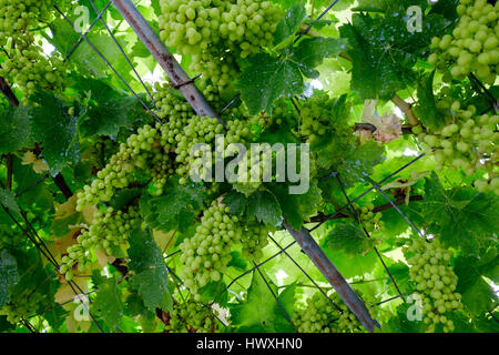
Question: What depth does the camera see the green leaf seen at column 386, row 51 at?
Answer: roughly 41.0 in

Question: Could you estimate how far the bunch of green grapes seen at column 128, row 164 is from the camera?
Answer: roughly 45.5 in

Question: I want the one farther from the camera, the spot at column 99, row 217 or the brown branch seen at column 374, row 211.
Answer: the brown branch seen at column 374, row 211

